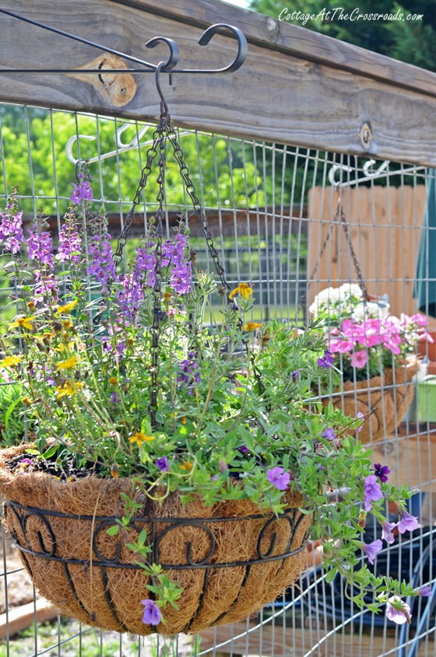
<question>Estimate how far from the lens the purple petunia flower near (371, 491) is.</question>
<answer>Approx. 139.8 cm.</answer>
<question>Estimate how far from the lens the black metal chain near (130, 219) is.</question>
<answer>Approx. 146.3 cm.</answer>
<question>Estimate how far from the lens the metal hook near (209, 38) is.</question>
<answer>Approx. 145.1 cm.</answer>
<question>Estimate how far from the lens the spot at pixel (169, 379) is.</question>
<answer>Approx. 144.8 cm.</answer>
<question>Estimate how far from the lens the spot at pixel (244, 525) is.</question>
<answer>Approx. 139.6 cm.</answer>
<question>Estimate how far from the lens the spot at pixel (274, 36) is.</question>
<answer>Approx. 184.9 cm.</answer>
